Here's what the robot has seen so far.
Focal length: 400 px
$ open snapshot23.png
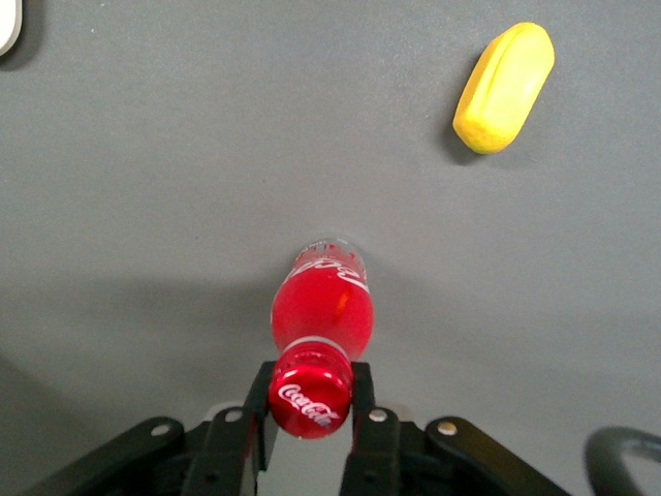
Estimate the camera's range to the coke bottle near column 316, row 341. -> 5.5 in.
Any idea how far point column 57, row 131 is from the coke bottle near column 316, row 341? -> 10.8 in.
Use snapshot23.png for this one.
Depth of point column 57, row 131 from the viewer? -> 11.4 in.
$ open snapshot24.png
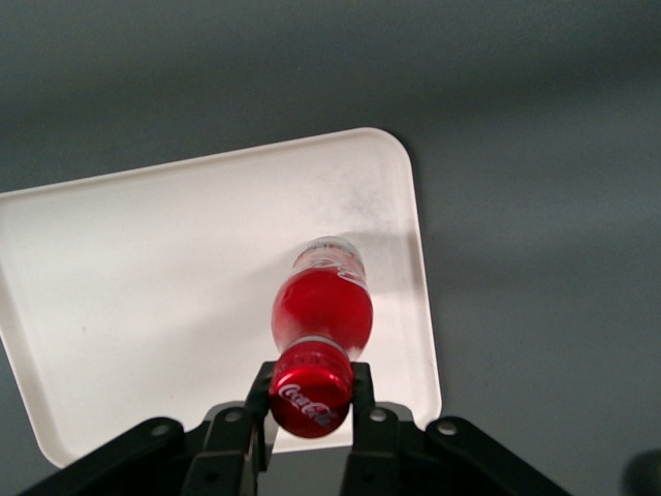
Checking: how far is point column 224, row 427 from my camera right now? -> 4.1 in.
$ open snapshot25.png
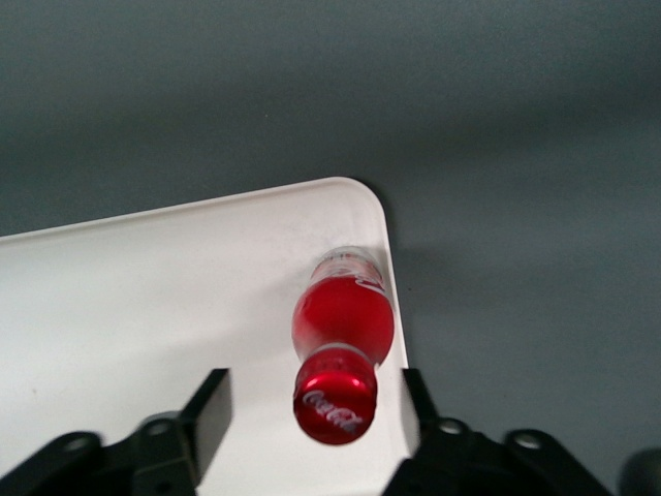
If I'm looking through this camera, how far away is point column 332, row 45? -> 11.1 in.
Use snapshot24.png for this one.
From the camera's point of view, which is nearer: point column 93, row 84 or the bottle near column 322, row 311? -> The bottle near column 322, row 311.
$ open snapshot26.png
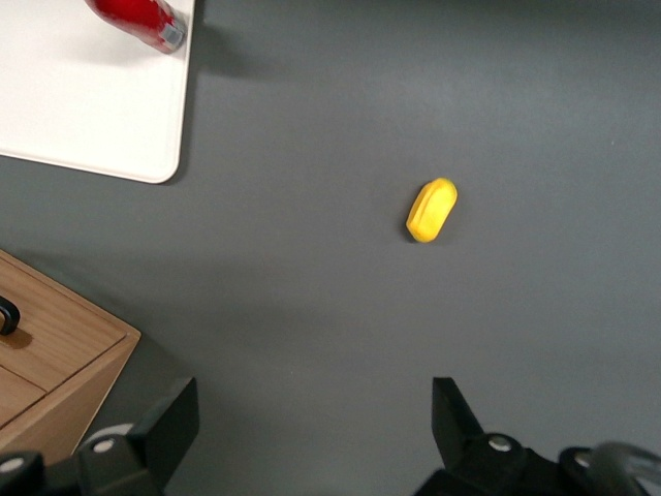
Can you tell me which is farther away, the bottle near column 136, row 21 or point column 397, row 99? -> Point column 397, row 99.
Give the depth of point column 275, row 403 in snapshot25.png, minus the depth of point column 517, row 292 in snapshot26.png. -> -9.1 in.
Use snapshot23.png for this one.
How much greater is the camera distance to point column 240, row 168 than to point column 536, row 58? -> 2.2 in.
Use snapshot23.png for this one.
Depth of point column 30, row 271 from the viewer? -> 12.1 in.
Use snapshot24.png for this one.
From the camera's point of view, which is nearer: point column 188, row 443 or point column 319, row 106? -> Point column 188, row 443.
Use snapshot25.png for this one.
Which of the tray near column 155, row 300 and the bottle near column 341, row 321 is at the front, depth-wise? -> The bottle.
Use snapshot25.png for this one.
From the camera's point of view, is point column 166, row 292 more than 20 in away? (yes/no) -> No.
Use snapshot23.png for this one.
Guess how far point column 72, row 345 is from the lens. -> 12.5 in.
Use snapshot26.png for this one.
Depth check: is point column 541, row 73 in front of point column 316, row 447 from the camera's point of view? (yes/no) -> Yes.
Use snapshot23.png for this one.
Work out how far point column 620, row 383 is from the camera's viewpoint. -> 12.7 in.
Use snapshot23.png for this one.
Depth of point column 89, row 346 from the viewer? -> 12.5 in.
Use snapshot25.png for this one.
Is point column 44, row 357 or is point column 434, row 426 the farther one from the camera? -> Point column 44, row 357.
